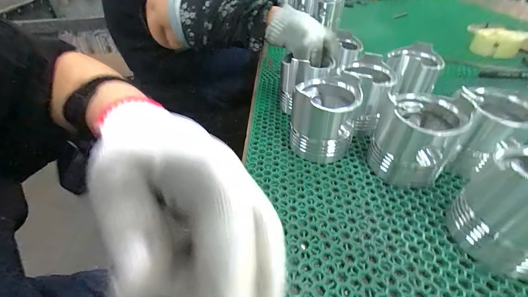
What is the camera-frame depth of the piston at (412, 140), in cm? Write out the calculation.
Opposite edges: (434, 94), (399, 187)
True span across the view ≈ 12.1 cm
Apparent span = sqrt((434 - 399)^2 + (187 - 94)^2) = 99 px
Focal length ≈ 250 px
Depth = focal length * true span / apparent span = 250 * 12.1 / 99 = 30.6 cm
